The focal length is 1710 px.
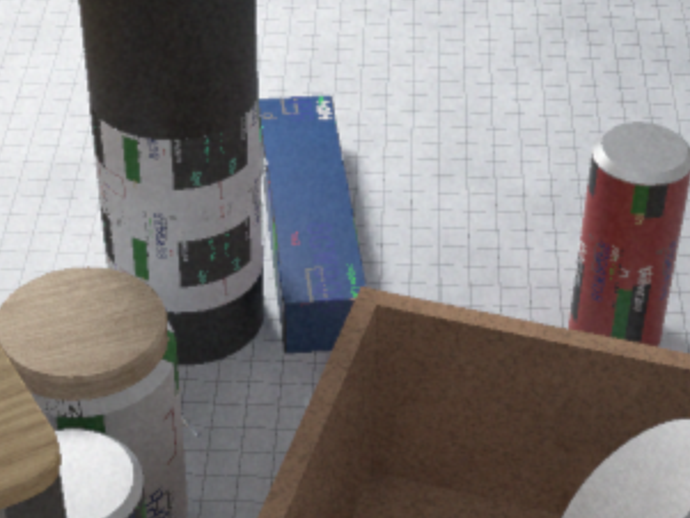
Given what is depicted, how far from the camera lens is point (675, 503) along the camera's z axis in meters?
0.579

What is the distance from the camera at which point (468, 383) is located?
833 mm

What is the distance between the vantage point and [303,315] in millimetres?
948

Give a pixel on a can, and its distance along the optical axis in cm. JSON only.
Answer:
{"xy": [631, 232], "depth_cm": 89.8}

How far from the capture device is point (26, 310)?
2.590 ft

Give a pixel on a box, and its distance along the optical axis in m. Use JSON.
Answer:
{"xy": [308, 221], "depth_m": 0.996}

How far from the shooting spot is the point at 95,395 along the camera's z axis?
0.763 meters
